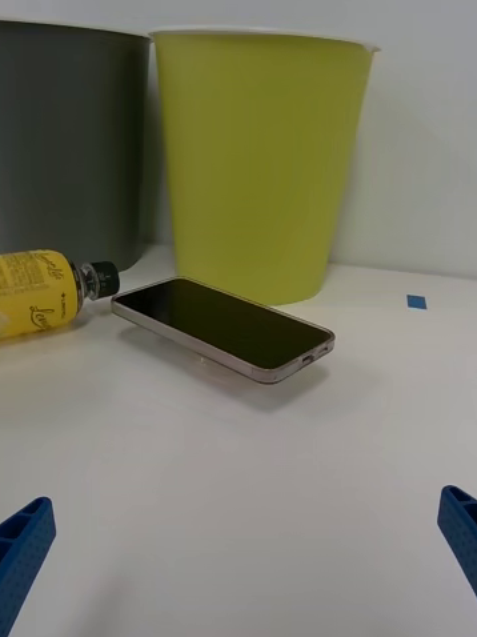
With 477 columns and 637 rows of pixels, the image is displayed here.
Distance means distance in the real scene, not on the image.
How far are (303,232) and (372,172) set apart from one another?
0.165 metres

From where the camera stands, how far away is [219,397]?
35.6cm

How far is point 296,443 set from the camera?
1.028 ft

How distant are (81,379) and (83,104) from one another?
254 mm

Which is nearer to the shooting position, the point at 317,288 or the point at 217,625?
the point at 217,625

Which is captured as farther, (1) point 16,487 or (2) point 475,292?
(2) point 475,292

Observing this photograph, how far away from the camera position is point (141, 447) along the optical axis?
0.991 ft

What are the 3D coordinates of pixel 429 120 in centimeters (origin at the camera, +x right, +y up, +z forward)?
(20.4, 21.1, 56.8)

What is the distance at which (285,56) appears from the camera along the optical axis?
1.347ft

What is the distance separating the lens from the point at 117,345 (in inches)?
16.54

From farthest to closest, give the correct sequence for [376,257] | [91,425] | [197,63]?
1. [376,257]
2. [197,63]
3. [91,425]

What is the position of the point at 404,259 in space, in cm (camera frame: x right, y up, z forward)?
(20.2, 7.1, 63.8)

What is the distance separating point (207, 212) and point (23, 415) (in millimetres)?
244

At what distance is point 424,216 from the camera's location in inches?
24.09

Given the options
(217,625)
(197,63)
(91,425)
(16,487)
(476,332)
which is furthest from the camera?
(476,332)

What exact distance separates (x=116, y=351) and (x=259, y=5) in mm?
392

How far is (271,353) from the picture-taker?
336 mm

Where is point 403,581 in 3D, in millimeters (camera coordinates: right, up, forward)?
(73, -117, 223)

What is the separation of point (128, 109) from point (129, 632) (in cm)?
45.6

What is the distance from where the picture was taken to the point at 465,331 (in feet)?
1.590

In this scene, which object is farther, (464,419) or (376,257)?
(376,257)

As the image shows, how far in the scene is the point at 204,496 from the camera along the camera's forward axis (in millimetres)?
267

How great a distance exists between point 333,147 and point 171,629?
0.400m
